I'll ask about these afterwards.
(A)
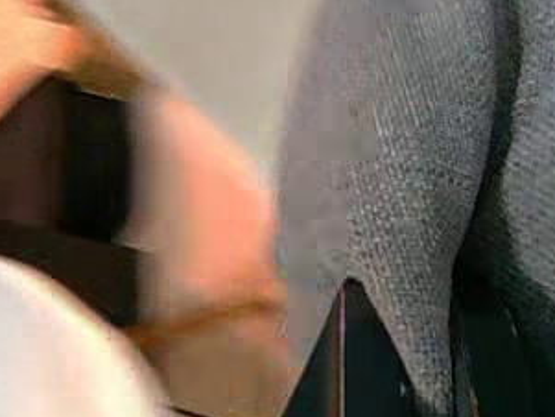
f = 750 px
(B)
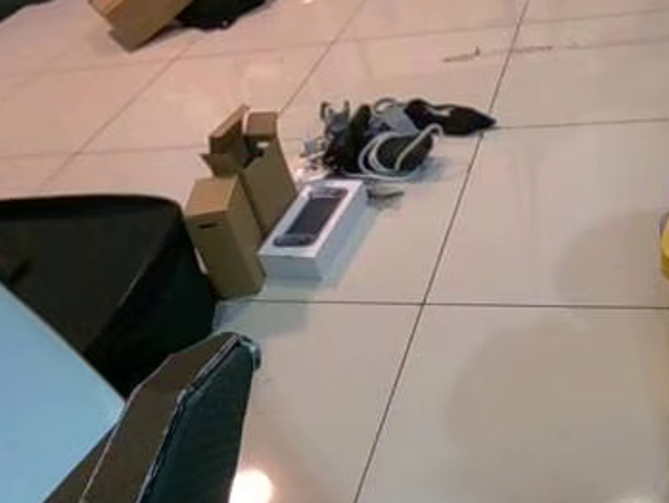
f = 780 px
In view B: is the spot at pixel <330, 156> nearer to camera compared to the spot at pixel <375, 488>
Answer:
No.
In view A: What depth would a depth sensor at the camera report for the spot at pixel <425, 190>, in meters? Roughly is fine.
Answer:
0.10
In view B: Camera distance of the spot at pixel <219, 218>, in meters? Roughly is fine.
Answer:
1.42
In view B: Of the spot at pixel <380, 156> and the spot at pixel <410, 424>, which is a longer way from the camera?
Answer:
spot at pixel <380, 156>
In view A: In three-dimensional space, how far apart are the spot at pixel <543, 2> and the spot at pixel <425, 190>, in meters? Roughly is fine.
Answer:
0.03
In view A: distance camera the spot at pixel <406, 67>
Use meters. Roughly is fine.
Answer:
0.10
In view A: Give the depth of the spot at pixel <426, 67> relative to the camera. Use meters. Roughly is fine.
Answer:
0.10
